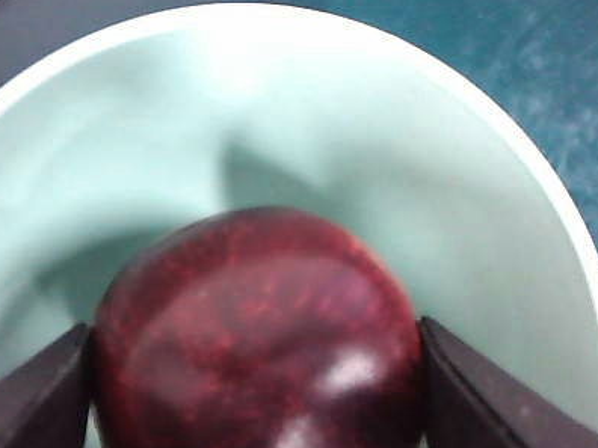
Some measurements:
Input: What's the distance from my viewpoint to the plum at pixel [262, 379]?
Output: I'd estimate 3.9 in.
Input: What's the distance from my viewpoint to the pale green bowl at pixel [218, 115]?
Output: I'd estimate 5.5 in.
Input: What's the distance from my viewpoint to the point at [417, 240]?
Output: I'd estimate 5.7 in.
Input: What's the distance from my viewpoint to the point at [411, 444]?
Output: I'd estimate 4.3 in.
